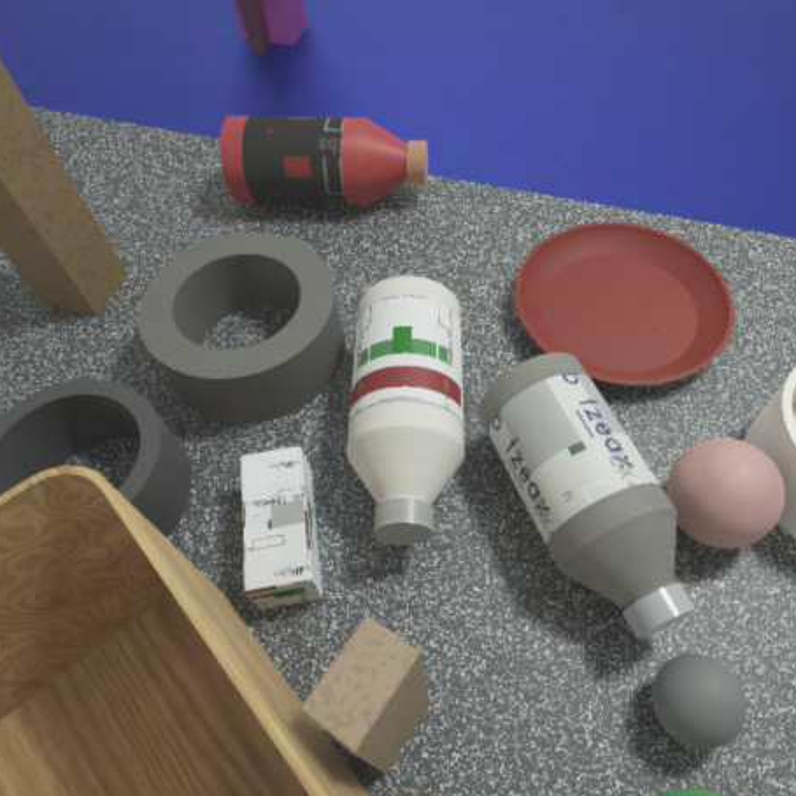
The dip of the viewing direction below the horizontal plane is 56 deg.
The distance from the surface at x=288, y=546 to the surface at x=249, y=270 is 19.2 centimetres.
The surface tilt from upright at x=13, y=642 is 0 deg.
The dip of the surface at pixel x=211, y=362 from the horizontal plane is 0 deg.
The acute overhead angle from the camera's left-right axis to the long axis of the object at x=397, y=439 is 88 deg.
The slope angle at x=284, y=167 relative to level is 62 deg.
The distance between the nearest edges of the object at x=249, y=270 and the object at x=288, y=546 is 4.0 centimetres.
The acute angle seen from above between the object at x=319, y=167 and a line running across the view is 5 deg.
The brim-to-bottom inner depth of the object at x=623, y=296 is 1.3 centimetres.
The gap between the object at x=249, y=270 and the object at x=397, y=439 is 1.3 centimetres.
